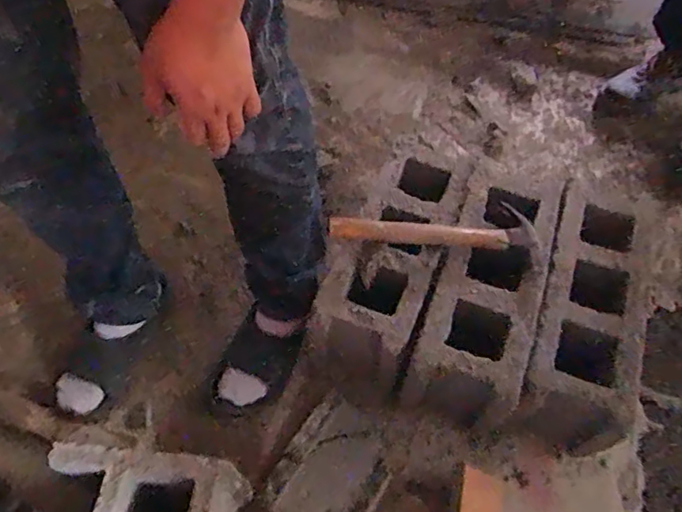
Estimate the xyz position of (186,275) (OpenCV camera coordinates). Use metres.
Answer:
(-0.289, 0.037, 1.029)

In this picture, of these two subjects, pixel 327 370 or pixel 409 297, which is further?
pixel 327 370

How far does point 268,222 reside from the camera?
2.654 feet

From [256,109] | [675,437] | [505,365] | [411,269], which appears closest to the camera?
[256,109]

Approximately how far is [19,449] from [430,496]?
2.084ft

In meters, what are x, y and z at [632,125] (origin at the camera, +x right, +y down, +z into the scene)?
(0.676, -0.302, 1.268)

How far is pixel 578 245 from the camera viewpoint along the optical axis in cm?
85.7

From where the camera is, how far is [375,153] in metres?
1.23

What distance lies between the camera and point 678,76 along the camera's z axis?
137.6 centimetres

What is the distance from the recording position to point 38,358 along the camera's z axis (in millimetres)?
961

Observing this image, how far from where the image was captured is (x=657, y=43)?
134.4cm

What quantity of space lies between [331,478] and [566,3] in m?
1.39

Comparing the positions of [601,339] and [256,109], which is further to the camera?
[601,339]

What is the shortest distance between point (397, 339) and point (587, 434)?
342 millimetres

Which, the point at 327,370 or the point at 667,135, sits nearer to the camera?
the point at 327,370

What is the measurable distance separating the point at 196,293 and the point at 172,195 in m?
0.22

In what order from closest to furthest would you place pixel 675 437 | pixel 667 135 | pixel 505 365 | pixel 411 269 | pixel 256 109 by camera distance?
pixel 256 109
pixel 505 365
pixel 411 269
pixel 667 135
pixel 675 437

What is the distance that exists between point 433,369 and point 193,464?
1.074 feet

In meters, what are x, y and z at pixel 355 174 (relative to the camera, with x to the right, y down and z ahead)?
(0.032, -0.178, 1.200)

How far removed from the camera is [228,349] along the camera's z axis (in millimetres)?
967

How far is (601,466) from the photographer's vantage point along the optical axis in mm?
850

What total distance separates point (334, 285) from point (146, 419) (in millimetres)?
367

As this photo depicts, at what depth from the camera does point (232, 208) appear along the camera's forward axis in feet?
2.67
